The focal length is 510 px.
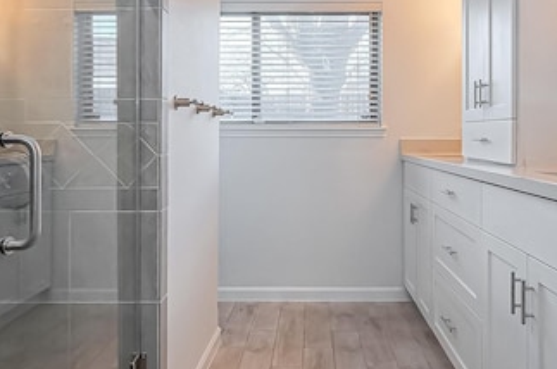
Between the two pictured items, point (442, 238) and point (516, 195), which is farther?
point (442, 238)

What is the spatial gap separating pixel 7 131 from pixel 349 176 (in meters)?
2.25

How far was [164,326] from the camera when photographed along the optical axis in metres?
1.82

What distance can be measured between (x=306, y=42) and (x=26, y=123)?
2.20 m

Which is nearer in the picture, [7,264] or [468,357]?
[7,264]

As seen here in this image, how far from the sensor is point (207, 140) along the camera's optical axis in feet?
8.02

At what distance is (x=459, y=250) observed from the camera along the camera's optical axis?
6.64 feet

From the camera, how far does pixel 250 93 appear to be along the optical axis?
10.9ft

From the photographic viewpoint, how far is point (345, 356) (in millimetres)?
2519

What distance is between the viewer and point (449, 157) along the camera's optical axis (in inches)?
118

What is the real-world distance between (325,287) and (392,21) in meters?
1.78

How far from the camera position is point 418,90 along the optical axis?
3.24 metres

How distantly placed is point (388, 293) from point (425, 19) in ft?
5.87

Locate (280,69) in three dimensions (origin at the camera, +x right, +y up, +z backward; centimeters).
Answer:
(2, 76, -332)

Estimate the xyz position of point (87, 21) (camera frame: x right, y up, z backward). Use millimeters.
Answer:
(-582, 503, -1565)

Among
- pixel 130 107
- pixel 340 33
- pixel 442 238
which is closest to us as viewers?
pixel 130 107

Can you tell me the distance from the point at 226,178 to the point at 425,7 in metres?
1.70

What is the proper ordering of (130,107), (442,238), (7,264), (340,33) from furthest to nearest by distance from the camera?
(340,33)
(442,238)
(130,107)
(7,264)

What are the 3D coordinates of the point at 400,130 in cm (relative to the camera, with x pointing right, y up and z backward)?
(80, 36, -326)

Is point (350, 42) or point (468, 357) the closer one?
point (468, 357)

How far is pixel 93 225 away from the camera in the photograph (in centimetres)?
165

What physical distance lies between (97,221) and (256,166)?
174 centimetres

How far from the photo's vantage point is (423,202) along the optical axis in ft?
8.87
